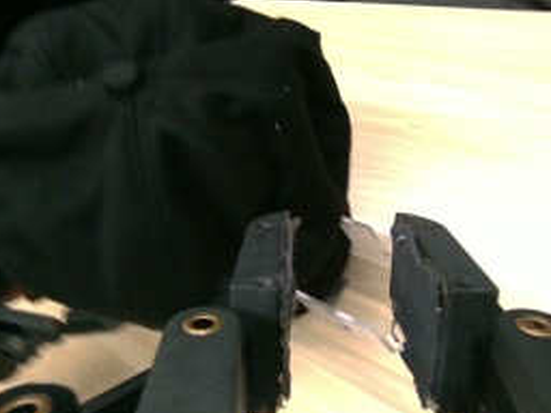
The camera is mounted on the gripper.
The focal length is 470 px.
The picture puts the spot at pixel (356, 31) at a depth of 55.8 cm.
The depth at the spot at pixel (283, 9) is 64.3 cm.
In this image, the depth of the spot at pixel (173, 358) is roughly 6.5 cm.
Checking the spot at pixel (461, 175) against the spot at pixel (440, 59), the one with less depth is the spot at pixel (461, 175).
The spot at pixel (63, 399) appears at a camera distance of 6.1 cm.
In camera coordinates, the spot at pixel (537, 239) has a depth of 34.2 cm.
